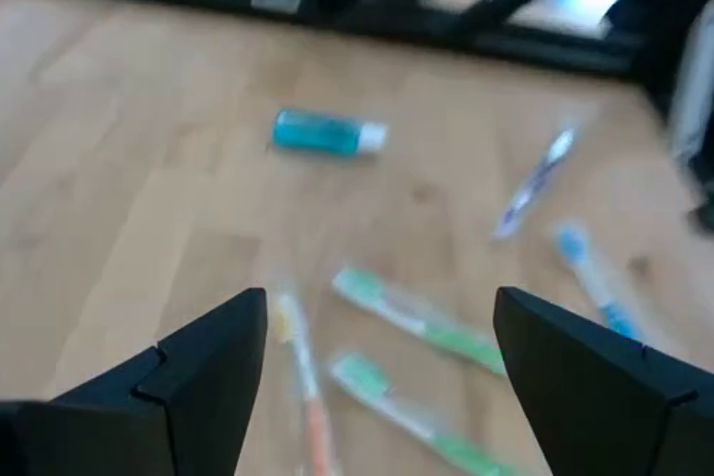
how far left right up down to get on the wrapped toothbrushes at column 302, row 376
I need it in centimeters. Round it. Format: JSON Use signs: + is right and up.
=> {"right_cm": -3, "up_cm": -12}
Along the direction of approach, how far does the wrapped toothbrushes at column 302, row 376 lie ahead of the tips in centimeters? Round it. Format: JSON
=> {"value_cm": 12}
